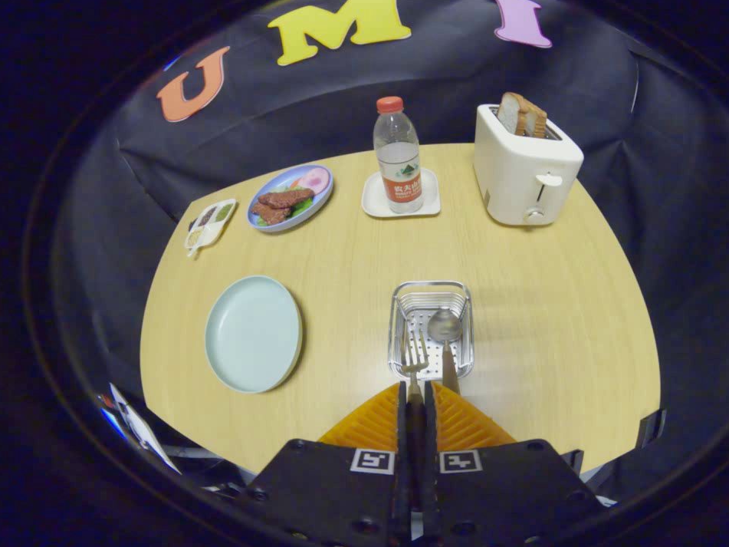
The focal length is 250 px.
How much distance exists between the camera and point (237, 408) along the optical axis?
310 mm

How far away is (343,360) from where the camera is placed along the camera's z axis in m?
0.317

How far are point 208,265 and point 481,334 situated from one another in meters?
0.569

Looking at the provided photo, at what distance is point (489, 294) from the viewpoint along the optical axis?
30.3cm

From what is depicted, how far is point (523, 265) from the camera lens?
30.7cm

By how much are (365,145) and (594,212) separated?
0.626 meters

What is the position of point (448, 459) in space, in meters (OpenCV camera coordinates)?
(0.021, 0.069, 0.053)

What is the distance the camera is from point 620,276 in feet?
0.773

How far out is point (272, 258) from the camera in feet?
1.473

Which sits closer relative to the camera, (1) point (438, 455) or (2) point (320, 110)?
(1) point (438, 455)

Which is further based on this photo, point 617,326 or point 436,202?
point 436,202

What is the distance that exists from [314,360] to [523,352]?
282 mm

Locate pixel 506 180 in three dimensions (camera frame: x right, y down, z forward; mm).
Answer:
(176, -143, 262)

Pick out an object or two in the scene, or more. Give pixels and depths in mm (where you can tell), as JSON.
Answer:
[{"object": "spoon", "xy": [445, 335], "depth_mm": 259}, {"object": "bottle", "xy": [398, 154], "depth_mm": 289}, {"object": "holder", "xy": [429, 292]}, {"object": "fork", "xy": [413, 364]}, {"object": "plate", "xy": [254, 333], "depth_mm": 367}]

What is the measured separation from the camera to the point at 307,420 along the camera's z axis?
28.2cm

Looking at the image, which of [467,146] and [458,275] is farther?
[467,146]

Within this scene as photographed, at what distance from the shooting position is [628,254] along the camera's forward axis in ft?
1.343

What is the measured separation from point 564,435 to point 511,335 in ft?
0.623
